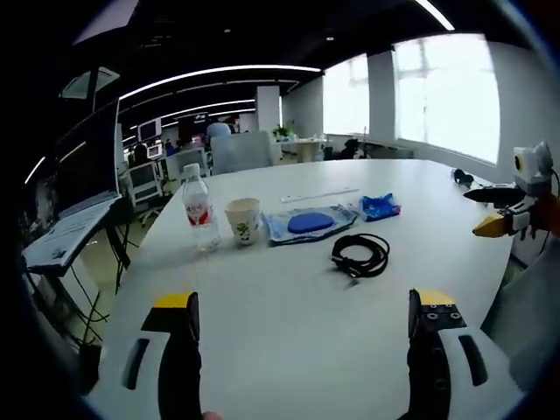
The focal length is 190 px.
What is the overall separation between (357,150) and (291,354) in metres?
2.937

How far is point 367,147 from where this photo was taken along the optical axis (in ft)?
9.154

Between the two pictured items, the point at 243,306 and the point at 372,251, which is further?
the point at 372,251

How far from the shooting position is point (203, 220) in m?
0.322

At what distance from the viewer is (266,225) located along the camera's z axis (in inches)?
17.56

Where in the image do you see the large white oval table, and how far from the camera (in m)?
(288, 324), 0.209 m

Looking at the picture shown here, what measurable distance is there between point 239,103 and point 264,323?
22.024ft

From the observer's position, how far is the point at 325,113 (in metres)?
4.164

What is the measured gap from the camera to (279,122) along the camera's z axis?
5.303 metres

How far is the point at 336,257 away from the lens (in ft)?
0.981

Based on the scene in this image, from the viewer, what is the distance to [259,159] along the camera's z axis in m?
1.317

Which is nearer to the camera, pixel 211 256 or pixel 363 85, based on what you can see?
pixel 211 256

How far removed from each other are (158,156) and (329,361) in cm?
358.4

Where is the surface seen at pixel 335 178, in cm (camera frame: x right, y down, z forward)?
(17.5, -17.3, 83.0)

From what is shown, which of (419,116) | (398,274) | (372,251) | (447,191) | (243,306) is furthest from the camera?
(419,116)

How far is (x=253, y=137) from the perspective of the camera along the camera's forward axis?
4.159 feet

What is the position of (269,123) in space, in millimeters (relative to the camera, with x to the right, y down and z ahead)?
(-885, -2856, 5219)

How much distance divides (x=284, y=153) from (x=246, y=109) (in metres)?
2.145
